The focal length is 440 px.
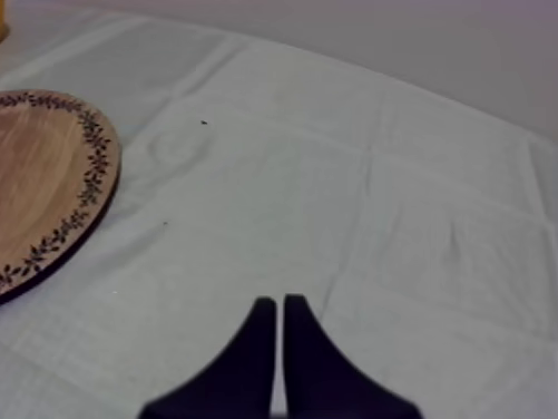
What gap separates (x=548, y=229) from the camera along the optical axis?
0.416 metres

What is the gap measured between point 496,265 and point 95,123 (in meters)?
0.401

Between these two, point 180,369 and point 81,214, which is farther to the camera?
point 81,214

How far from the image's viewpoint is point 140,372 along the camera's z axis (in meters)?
0.245

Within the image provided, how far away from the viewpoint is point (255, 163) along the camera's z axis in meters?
0.400

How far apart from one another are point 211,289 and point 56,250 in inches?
4.60

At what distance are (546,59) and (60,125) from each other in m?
0.613

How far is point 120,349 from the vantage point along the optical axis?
0.825 ft

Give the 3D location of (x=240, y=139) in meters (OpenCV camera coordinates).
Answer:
(-0.038, -0.068, 0.420)

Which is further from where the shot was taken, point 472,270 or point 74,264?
point 472,270

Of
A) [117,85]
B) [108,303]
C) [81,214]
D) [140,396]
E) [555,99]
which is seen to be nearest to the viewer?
[140,396]

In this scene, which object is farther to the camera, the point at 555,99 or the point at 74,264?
the point at 555,99

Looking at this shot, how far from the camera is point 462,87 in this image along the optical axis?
55.6 cm

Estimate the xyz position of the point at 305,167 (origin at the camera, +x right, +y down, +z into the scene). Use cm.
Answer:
(2.5, -3.9, 40.7)

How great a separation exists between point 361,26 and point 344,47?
0.130 ft

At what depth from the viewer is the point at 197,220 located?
34.0cm

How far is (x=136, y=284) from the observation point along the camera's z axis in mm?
286

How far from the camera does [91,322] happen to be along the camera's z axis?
10.13 inches

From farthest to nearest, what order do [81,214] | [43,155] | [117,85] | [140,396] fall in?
[117,85] > [43,155] > [81,214] > [140,396]

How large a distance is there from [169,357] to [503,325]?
0.265m

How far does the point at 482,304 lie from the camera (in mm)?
331

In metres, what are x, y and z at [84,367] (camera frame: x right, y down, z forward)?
(-0.121, 0.097, 0.236)

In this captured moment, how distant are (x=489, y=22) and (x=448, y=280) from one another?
0.373m
